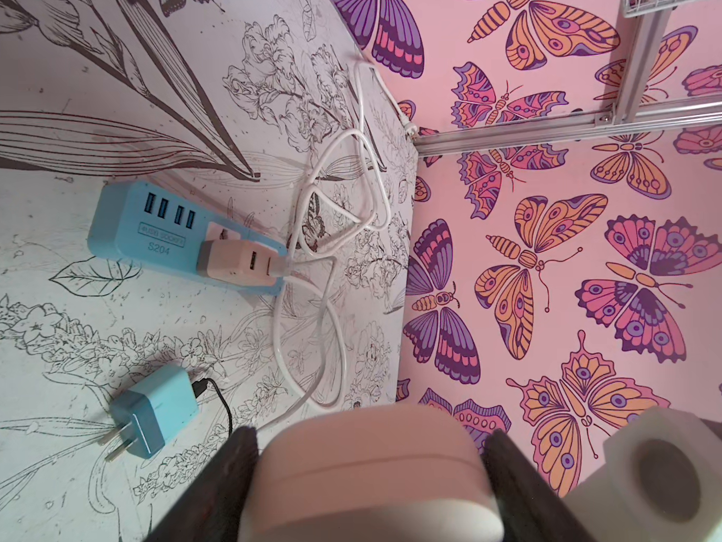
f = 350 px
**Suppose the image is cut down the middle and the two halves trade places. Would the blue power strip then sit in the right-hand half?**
Yes.

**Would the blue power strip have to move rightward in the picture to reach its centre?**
Yes.

